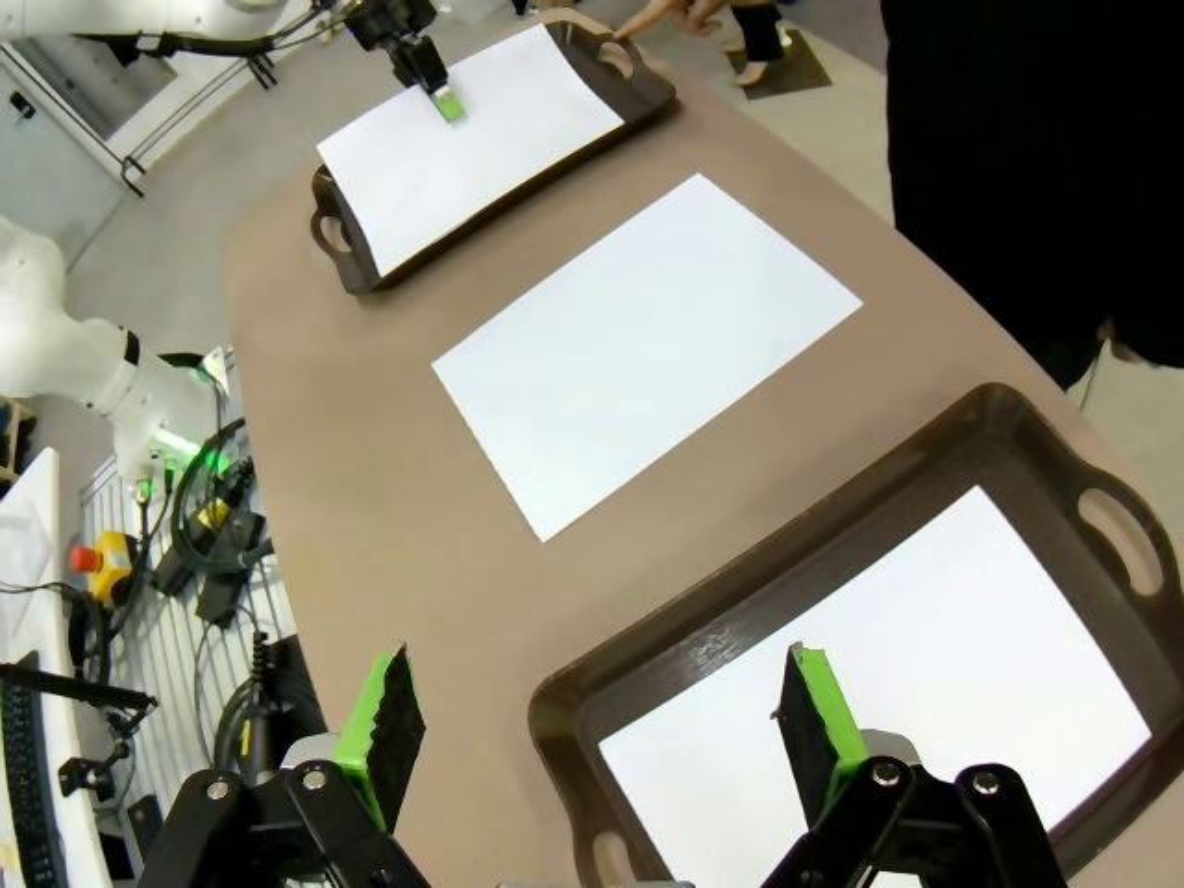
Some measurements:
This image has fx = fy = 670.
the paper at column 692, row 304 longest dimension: 11.8 inches
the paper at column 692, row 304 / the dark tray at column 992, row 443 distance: 10.0 inches
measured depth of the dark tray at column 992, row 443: 15.6 inches
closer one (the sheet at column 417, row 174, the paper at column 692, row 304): the paper
